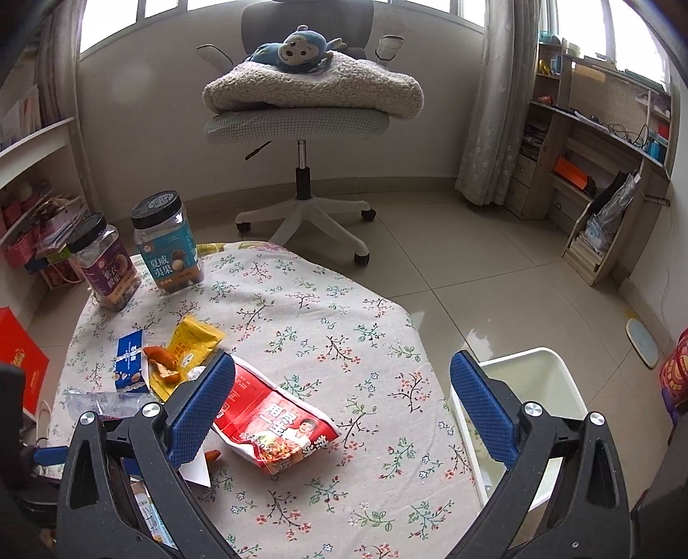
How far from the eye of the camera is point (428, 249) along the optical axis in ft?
3.227

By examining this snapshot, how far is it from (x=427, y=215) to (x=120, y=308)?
4.012 feet

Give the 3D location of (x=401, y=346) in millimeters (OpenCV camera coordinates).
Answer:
(77, 88, 344)

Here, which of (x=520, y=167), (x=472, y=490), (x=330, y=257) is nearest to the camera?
(x=472, y=490)

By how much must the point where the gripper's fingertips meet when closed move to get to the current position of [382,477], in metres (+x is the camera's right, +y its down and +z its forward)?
(0.039, 0.166, 0.089)

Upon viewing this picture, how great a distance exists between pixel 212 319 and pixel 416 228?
0.939 metres

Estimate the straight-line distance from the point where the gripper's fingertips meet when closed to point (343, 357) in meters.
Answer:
0.212

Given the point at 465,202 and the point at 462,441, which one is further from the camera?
the point at 465,202

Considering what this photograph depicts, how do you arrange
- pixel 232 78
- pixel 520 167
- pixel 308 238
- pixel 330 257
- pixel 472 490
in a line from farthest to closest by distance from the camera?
pixel 520 167 → pixel 308 238 → pixel 330 257 → pixel 232 78 → pixel 472 490

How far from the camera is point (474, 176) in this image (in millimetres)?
1168

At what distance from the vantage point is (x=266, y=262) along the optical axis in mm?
473

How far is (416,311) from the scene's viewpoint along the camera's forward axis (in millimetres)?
750

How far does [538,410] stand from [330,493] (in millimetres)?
237

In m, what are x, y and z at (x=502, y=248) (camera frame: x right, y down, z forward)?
(0.711, -0.145, 1.032)

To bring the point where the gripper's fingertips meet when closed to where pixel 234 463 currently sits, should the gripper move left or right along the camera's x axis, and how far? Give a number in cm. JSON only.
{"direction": "left", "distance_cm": 11.9}

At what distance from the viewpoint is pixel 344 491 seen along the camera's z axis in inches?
8.11

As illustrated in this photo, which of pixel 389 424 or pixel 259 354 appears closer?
pixel 389 424

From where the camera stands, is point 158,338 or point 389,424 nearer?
point 389,424

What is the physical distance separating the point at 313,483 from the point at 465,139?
1.648m

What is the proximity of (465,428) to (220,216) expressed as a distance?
124.9 centimetres

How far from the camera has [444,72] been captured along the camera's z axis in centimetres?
98.7

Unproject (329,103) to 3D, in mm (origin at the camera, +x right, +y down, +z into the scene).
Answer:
(-33, -405, 506)

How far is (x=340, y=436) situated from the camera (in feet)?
0.832

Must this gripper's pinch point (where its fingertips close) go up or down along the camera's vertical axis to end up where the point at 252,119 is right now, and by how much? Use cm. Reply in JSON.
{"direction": "up", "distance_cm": 40.6}

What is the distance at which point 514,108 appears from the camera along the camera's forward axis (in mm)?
901

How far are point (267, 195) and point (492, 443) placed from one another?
133.7 cm

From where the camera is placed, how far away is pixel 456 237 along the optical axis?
3.498 feet
